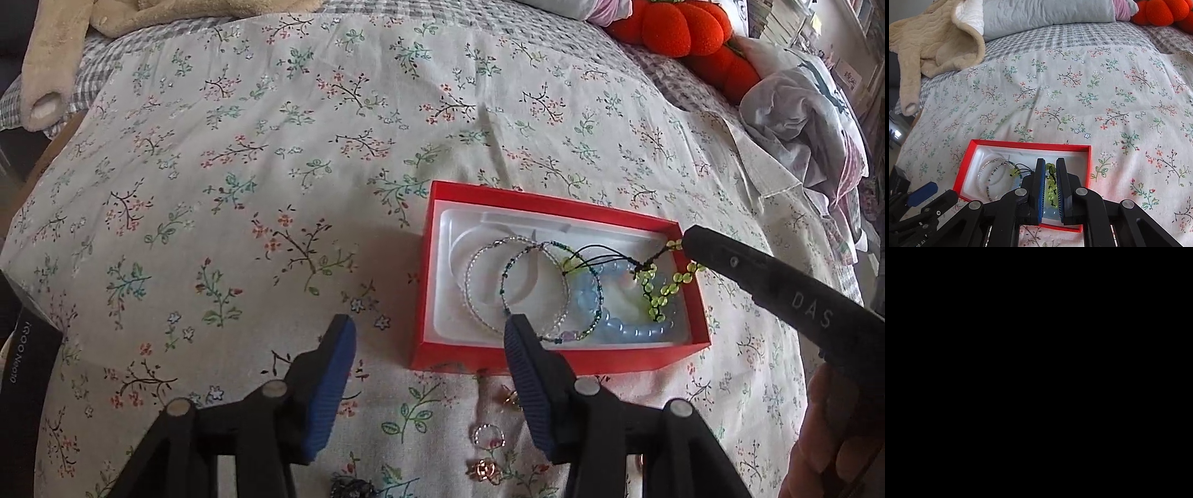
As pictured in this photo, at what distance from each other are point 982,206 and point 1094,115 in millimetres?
221

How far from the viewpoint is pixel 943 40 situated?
65.0cm

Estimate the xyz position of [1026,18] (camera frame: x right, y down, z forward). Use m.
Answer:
(-0.068, -0.426, 0.506)

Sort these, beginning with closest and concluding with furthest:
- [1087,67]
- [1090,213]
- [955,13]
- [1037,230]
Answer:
1. [1090,213]
2. [1037,230]
3. [1087,67]
4. [955,13]

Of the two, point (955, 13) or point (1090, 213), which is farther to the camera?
point (955, 13)

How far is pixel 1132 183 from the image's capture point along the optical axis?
0.528 feet

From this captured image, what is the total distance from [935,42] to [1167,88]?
107.8 cm

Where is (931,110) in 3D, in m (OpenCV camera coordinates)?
(-0.444, -0.053, 0.490)

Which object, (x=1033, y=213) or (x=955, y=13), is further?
(x=955, y=13)

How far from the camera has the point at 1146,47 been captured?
0.961 feet

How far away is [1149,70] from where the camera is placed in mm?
260

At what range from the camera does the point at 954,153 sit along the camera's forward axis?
288 millimetres

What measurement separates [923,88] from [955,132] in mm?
598

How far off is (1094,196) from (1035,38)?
518 millimetres

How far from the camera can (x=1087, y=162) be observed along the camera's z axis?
0.507 feet

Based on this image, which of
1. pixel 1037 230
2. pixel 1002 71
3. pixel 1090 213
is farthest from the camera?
pixel 1002 71

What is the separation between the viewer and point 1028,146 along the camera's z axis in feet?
0.610

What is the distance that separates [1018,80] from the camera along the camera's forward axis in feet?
1.180

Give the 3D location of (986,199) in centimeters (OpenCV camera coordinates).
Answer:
(-7.4, 10.0, 17.4)

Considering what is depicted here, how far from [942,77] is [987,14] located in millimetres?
344

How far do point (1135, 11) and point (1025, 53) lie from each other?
49.5 centimetres

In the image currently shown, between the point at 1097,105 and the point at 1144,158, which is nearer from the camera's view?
the point at 1144,158

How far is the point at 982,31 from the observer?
51.6cm
